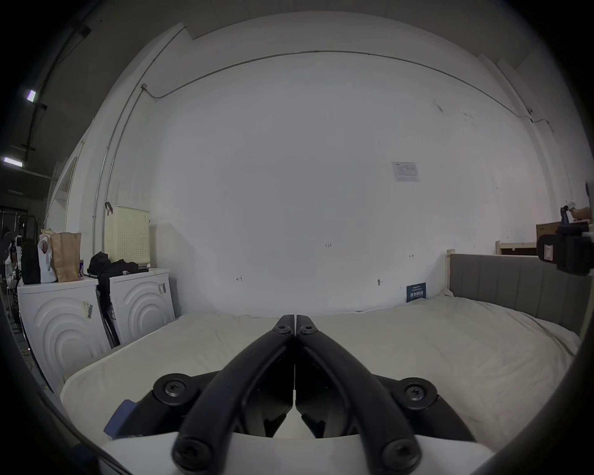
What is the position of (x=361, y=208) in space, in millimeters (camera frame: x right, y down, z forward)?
(439, -205, 1137)

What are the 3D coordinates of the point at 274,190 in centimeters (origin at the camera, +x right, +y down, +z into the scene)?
(-16.1, -33.9, 119.8)

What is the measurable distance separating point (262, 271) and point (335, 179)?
805 millimetres

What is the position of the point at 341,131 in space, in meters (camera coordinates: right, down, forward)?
(0.338, -0.825, 1.174)

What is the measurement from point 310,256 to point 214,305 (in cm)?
82.2

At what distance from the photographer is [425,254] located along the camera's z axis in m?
1.074

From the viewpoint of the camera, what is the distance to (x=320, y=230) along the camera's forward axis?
45.45 inches

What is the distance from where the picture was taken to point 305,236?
3.810 feet

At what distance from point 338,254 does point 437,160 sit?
1.207 m

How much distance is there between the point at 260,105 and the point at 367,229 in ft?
4.513

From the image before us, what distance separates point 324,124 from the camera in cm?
118.8

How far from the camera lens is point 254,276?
3.859ft

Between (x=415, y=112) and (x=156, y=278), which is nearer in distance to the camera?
(x=156, y=278)

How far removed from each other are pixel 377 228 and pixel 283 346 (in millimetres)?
1187

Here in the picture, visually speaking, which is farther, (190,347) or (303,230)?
(303,230)

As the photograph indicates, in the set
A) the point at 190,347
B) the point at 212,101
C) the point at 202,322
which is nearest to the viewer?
the point at 190,347

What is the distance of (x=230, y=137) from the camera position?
125.7cm

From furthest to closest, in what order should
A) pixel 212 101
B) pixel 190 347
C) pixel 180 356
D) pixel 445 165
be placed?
pixel 212 101 > pixel 445 165 > pixel 190 347 > pixel 180 356

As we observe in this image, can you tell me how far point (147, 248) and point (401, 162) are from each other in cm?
215.9

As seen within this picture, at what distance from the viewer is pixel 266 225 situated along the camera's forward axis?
46.84 inches

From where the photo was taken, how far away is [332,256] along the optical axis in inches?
44.77

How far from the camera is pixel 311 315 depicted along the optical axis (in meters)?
1.122
